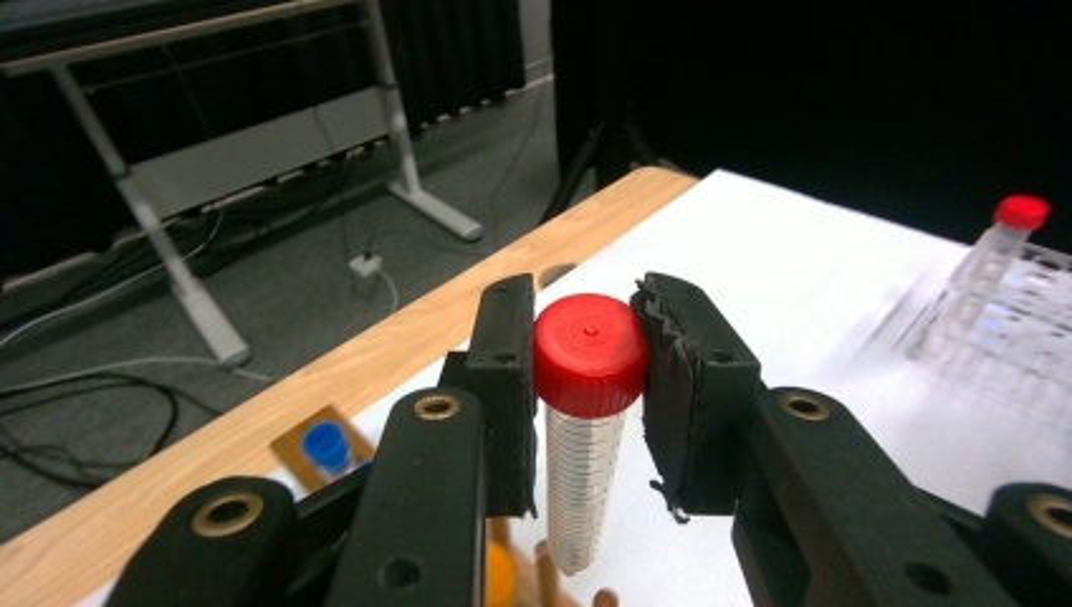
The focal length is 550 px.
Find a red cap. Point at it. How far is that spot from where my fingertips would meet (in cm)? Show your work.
Where the fingertips would meet: at (582, 340), depth ≈ 11.4 cm
Red cap: at (590, 347), depth ≈ 9.3 cm
Forward = object depth - fingertip depth = 9.3 - 11.4 = -2.1 cm
Right of the fingertips ≈ 0.0 cm
Down from the fingertips ≈ 0.0 cm
Total distance = √(forward² + right² + down²) = √((-2.1)² + 0.0² + 0.0²) = 2.1 cm
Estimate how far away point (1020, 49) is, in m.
0.776
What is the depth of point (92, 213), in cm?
169.3
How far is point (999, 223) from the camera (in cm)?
32.1
